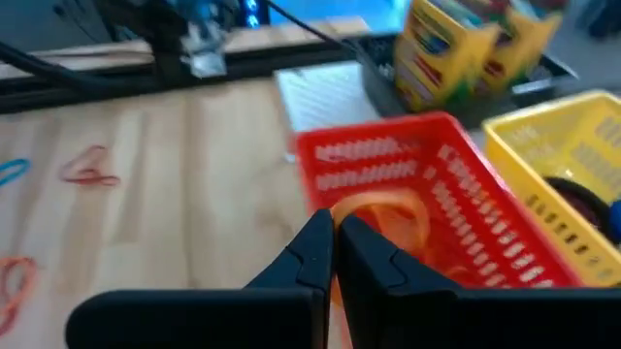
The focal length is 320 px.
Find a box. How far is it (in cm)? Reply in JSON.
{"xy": [442, 47], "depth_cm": 23.0}
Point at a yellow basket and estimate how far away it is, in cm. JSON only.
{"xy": [555, 140], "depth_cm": 24.0}
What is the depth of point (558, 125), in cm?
23.0
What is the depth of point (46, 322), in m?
0.307
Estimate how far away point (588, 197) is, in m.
0.215
